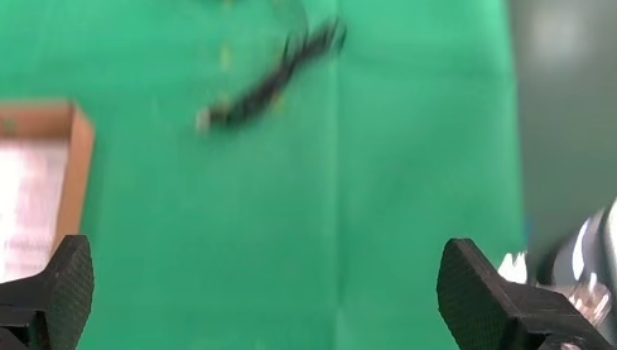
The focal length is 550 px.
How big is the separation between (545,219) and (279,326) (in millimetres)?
234

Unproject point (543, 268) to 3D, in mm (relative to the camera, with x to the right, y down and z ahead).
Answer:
(183, 75, 454)

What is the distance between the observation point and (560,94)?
525 millimetres

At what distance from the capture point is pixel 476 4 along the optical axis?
574 millimetres

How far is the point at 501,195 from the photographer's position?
0.483m

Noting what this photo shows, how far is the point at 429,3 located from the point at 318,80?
0.138 m

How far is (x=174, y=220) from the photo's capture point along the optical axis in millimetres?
486

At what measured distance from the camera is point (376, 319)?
0.440 meters

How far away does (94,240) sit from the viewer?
48.2 centimetres

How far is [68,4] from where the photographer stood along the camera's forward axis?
2.007ft

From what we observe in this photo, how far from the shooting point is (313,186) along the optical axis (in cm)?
49.5

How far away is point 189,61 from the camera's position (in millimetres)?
565

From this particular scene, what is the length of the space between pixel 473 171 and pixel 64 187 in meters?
0.357

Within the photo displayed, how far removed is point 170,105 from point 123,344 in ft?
0.776

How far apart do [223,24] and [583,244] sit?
1.281 ft

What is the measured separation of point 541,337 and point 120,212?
1.431ft

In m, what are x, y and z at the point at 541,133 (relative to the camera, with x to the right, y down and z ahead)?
(0.200, -0.034, 0.508)

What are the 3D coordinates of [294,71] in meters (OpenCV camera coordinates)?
(-0.015, -0.100, 0.550)
